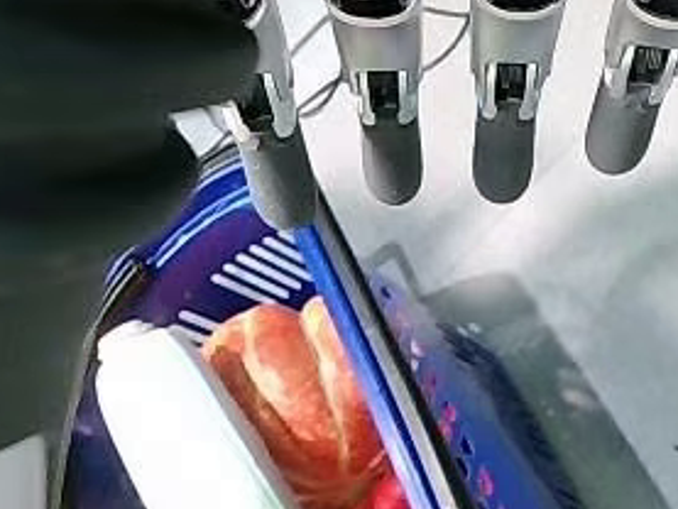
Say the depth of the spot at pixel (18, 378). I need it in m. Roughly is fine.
Roughly 0.06 metres.

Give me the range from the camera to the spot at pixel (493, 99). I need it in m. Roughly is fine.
Roughly 0.16 metres.

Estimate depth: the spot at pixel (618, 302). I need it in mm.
Roughly 628 millimetres.

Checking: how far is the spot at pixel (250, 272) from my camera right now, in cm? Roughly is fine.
Roughly 59 centimetres.

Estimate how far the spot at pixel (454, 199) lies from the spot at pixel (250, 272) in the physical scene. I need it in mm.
Roughly 275 millimetres.

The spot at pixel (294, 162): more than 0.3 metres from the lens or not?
No.

